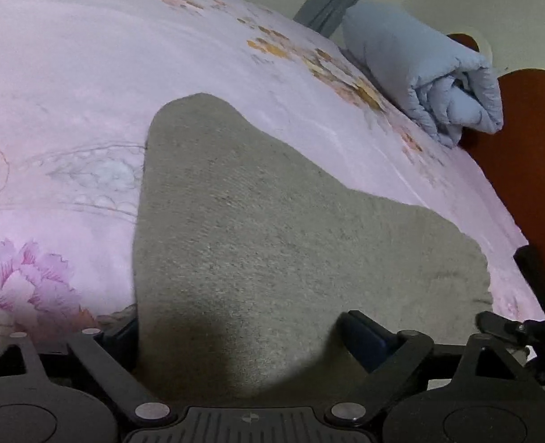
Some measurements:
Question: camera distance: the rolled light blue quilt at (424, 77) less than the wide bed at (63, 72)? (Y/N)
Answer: N

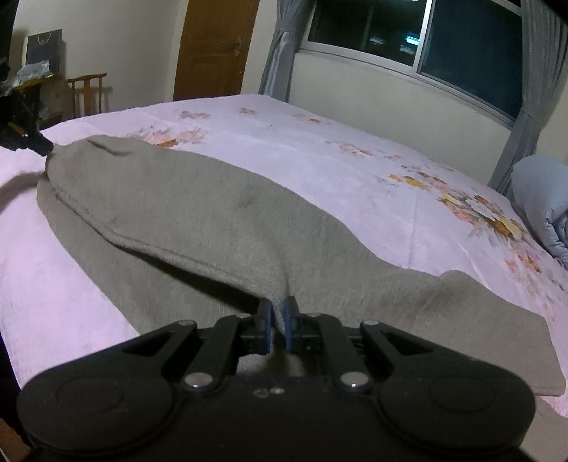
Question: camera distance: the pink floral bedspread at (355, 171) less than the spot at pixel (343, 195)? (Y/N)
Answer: N

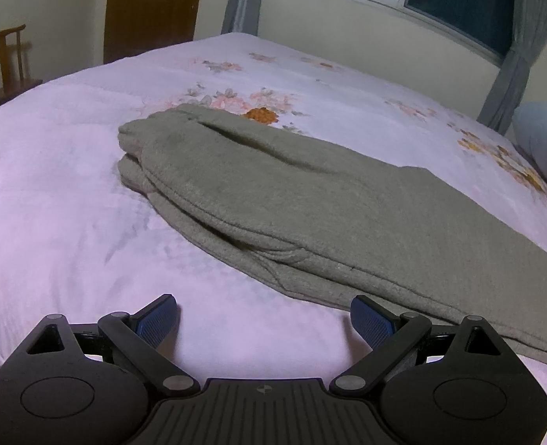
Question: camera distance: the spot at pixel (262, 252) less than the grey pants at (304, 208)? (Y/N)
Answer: Y

